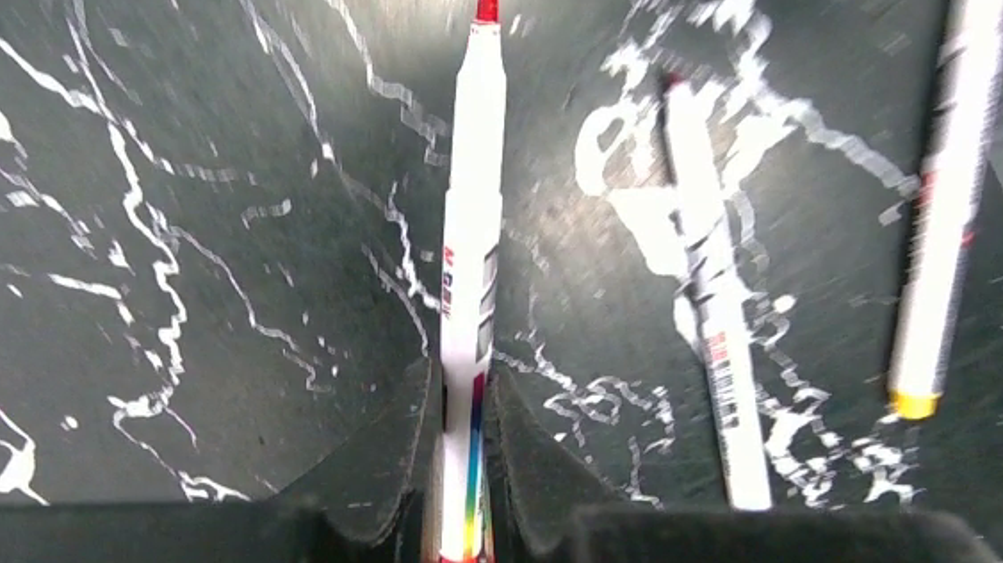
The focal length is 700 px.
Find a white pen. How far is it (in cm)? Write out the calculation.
Location: (973, 52)
Endpoints: (932, 147), (985, 156)
Size in the image = sqrt((985 - 932)^2 + (156 - 147)^2) = 54 px
Actual size ≈ 1.2 cm
Depth = focal length * actual size / size in the image = 700 * 1.2 / 54 = 15.6 cm
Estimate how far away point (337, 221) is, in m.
0.178
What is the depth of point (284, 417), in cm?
19.5
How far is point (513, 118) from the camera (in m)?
0.171
